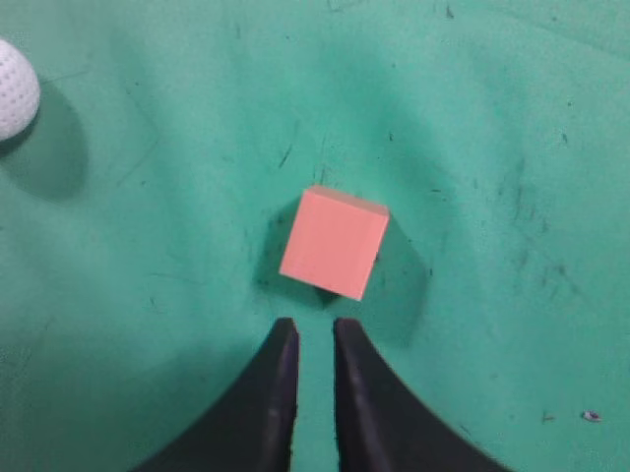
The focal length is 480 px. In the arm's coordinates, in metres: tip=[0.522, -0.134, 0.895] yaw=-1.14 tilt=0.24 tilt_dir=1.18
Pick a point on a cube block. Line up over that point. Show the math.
Cube block: at (334, 241)
Where the gripper would land: (331, 260)
Offset right in the image ≈ 0.001 m
Offset up in the image ≈ 0.006 m
Image right, in the arm's axes = (cos(yaw), sin(yaw)) = (cos(-1.14), sin(-1.14)) = (0.418, -0.909)
Image up, in the arm's axes = (-sin(yaw), cos(yaw)) = (0.909, 0.418)
Move = offset right * image right + offset up * image up = 0.001 * (0.418, -0.909) + 0.006 * (0.909, 0.418) = (0.006, 0.002) m
New position = tip + move = (0.522, -0.134) + (0.006, 0.002) = (0.528, -0.132) m
Length of the move = sqrt(0.006^2 + 0.002^2) = 0.006 m
Lined up before moving (within 0.02 m)? 0.006 < 0.02, so yes
